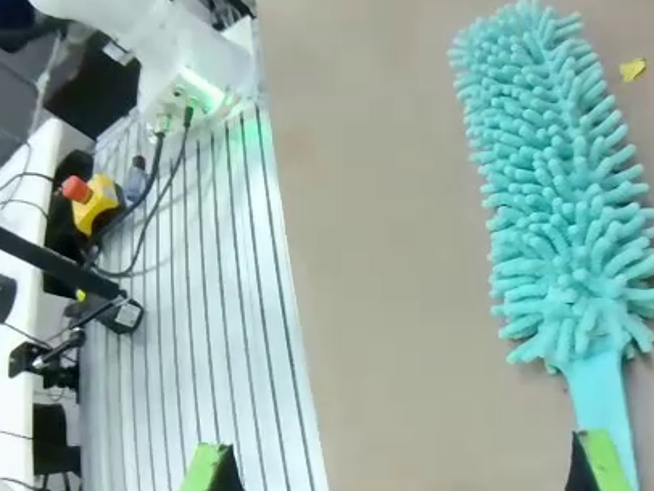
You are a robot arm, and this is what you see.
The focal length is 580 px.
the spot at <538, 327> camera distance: 34.7 cm
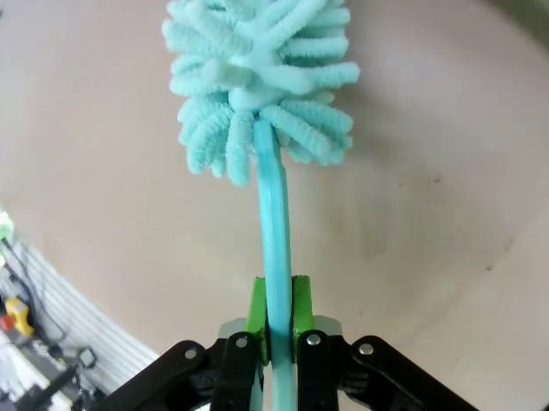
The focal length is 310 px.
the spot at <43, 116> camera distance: 27.0 cm
